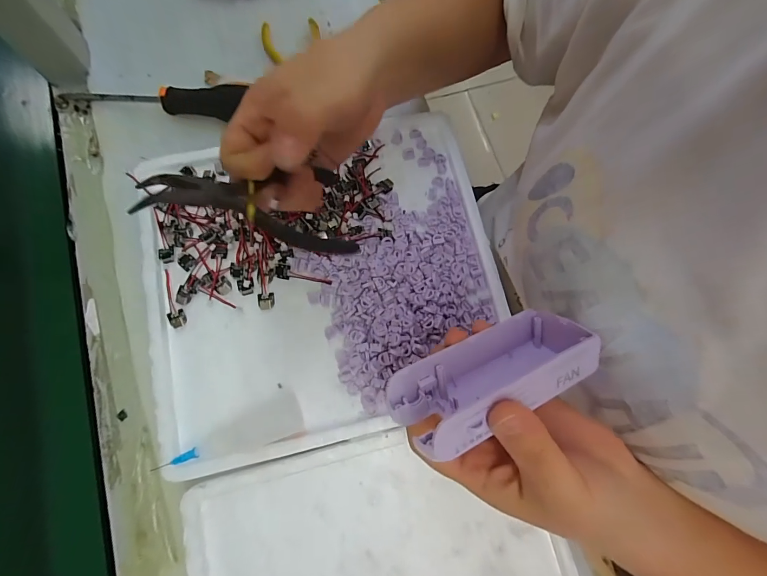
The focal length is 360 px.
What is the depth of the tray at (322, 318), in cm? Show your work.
Edge pixels: (149, 348), (489, 241)
True span ≈ 28.4 cm
Span in the image = √((489 − 149)² + (348 − 241)²) = 356 px
Depth = focal length × true span / span in the image = 360 × 28.4 / 356 = 28.7 cm
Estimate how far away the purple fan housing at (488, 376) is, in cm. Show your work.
Edge pixels: (417, 447), (597, 335)
True span ≈ 11.2 cm
Span in the image = √((597 − 417)² + (447 − 335)²) = 212 px
Depth = focal length × true span / span in the image = 360 × 11.2 / 212 = 19.0 cm
